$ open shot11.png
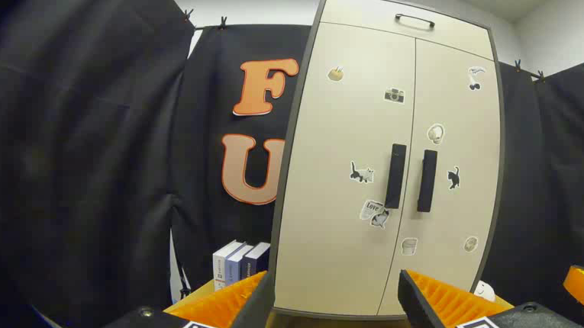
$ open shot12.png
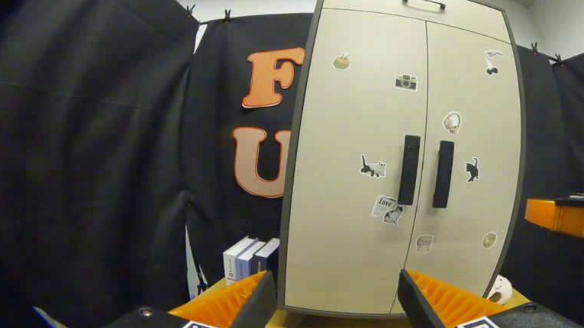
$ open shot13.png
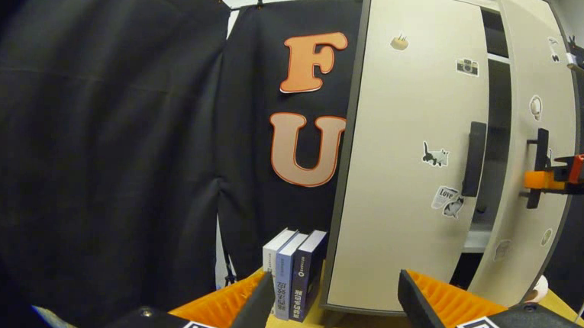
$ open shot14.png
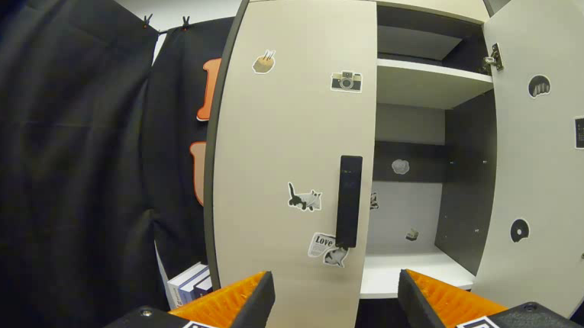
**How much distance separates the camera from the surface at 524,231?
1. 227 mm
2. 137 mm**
1.

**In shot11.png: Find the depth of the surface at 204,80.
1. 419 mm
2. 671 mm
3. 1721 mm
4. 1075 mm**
4.

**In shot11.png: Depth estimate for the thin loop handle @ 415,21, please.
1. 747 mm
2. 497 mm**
2.

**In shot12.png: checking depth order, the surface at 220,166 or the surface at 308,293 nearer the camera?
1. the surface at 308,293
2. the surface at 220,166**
1.

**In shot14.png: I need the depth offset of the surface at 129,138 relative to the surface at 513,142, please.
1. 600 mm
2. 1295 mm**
1.

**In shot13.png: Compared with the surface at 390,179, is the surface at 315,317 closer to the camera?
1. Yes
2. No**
2.

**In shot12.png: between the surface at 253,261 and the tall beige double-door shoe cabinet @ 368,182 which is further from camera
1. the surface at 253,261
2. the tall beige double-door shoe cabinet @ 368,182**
1.

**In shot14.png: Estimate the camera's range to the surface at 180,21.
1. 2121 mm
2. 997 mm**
2.

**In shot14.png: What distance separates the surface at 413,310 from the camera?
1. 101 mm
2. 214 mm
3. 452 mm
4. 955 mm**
1.

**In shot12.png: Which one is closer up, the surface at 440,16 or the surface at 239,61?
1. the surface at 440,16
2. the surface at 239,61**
1.

